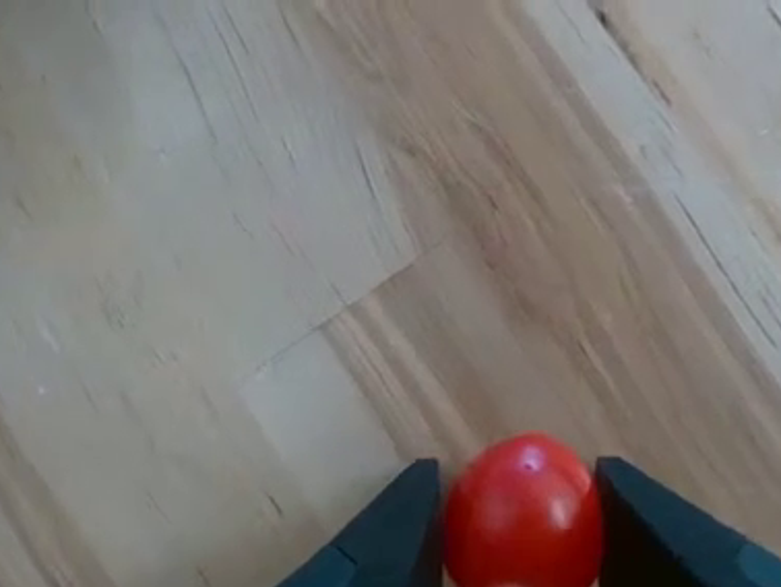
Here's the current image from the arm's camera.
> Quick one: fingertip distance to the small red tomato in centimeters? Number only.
1.5
